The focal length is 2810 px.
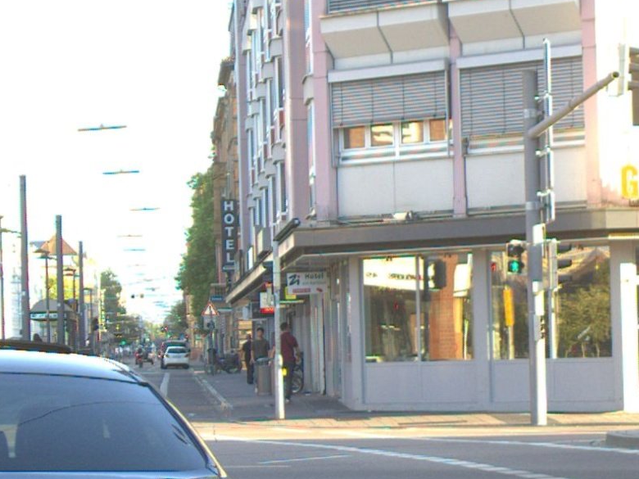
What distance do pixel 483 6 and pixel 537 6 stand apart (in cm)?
125

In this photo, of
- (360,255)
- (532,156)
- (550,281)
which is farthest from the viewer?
(360,255)

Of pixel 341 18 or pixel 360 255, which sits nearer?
pixel 341 18

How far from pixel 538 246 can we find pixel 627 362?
14.6ft

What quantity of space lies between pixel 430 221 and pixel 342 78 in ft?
12.7

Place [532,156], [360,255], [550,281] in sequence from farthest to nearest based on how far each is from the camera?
[360,255]
[532,156]
[550,281]

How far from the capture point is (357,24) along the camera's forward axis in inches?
2206

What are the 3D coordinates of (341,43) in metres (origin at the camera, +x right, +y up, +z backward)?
(0.43, 3.90, -56.53)

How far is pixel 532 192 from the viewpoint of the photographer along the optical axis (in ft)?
176

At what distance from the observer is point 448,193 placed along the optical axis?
5501cm

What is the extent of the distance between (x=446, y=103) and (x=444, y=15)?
1.73 m

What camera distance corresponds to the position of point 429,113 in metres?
55.1

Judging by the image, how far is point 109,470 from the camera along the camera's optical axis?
7.67m

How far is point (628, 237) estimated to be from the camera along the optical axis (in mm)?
52949

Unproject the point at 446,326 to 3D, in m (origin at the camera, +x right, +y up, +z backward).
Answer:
(2.53, -1.71, -55.88)

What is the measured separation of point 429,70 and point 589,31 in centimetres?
374

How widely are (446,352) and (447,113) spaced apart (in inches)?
186

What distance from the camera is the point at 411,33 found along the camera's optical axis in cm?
5543

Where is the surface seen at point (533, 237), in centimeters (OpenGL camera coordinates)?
(403, 5, -5326)

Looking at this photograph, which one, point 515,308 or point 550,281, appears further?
point 515,308

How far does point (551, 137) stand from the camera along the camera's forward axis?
49568 millimetres

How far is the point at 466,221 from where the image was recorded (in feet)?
177
